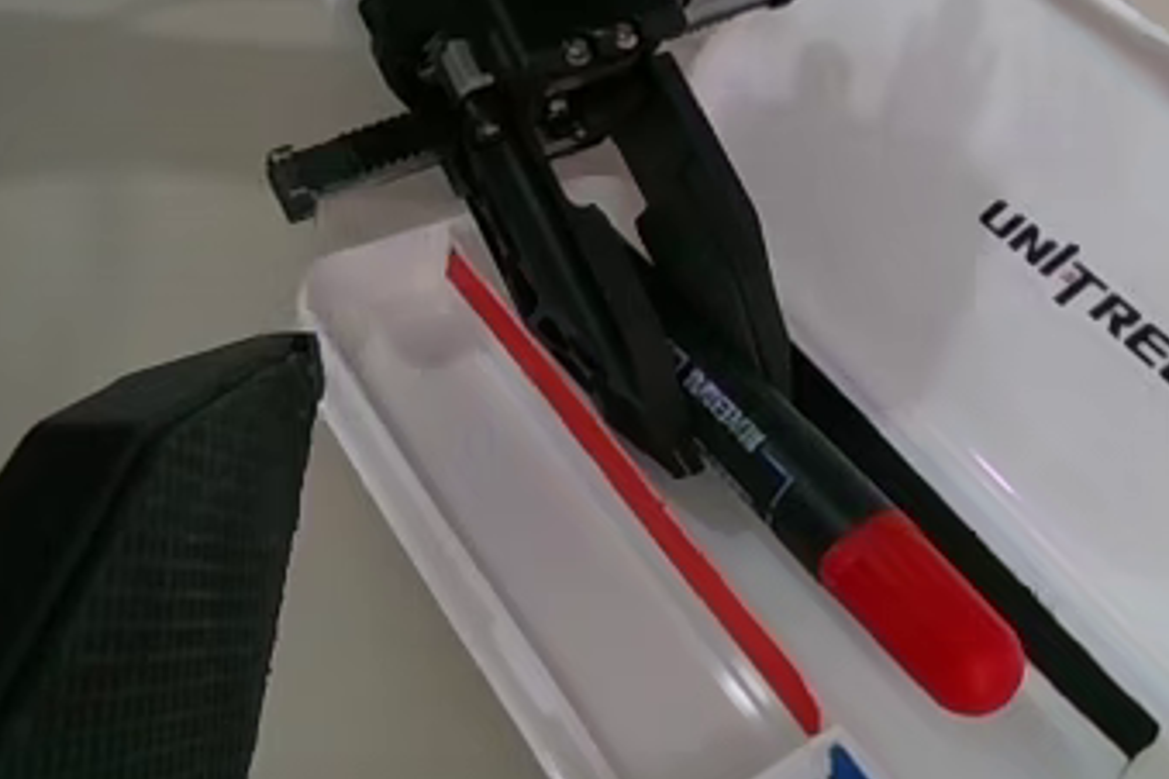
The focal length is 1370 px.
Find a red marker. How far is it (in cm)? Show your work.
Position in the image: (856, 546)
Edge pixels: (680, 360), (1009, 699)
Size in pixels = sqrt((1009 - 680)^2 + (699 - 360)^2) = 472 px
True size: about 8.2 cm
Depth = focal length * true size / size in pixels = 1370 * 8.2 / 472 = 23.8 cm
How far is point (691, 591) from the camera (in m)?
0.248
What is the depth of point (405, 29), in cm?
24.6
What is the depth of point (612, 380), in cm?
24.4
